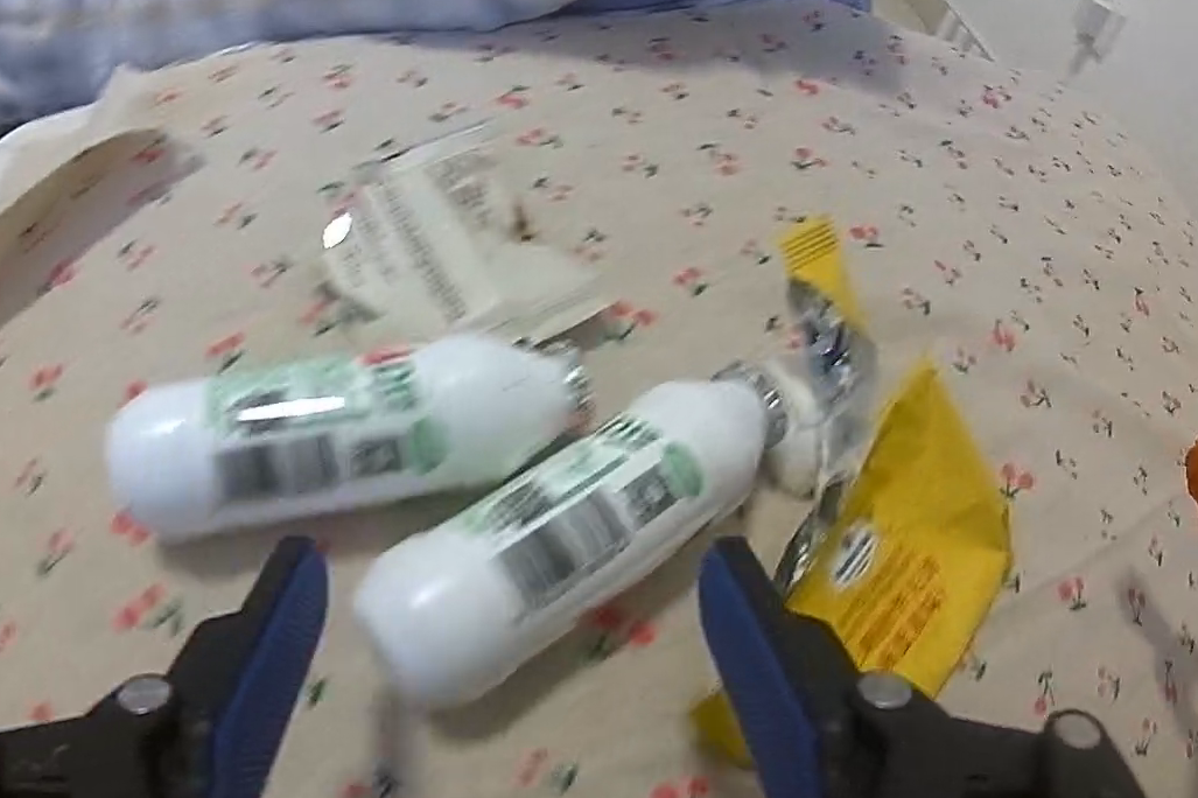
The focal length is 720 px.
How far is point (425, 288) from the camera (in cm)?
20.7
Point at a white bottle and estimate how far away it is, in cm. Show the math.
Location: (453, 413)
Edges: (335, 357), (360, 508)
Span in pixels = √((360 − 335)² + (508 − 357)²) = 153 px
Real span ≈ 3.5 cm
Depth = focal length × real span / span in pixels = 720 × 3.5 / 153 = 16.5 cm
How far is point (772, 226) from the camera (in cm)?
25.5
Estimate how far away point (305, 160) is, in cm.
25.5
